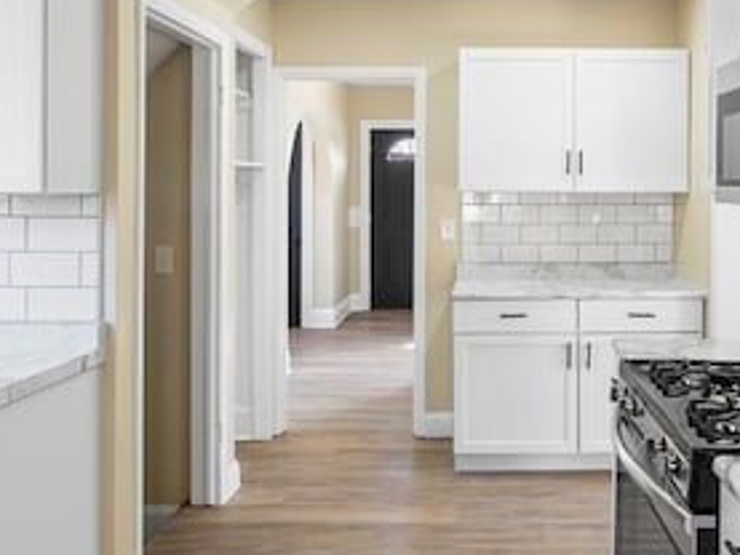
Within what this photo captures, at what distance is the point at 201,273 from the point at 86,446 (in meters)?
1.13

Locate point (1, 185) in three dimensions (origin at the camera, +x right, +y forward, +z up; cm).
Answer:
(-100, 270, 27)

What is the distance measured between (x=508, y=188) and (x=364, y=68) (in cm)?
108

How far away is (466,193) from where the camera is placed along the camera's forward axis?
16.2 feet

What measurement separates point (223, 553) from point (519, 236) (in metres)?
2.22

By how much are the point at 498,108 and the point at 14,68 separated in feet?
8.29

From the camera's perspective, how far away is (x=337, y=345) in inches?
310

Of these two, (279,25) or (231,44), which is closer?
(231,44)

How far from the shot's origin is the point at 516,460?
14.7ft

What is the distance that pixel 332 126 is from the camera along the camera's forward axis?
905 centimetres

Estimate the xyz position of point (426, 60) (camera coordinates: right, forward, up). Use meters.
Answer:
(0.31, 4.97, 1.19)

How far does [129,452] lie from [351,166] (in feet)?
21.7

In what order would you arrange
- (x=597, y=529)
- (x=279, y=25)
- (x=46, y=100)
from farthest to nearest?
(x=279, y=25), (x=597, y=529), (x=46, y=100)

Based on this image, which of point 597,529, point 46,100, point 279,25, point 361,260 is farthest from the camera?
point 361,260

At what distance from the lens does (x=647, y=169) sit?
14.8 feet

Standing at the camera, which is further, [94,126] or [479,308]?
[479,308]

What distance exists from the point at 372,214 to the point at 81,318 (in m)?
6.82

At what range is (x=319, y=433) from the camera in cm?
526

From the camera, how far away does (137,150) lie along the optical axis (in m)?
3.13

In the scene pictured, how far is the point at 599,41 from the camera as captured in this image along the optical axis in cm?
478

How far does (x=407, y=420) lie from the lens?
550 centimetres

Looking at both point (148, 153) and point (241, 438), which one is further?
point (241, 438)

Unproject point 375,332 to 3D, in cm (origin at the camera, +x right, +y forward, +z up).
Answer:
(7, 848, -47)
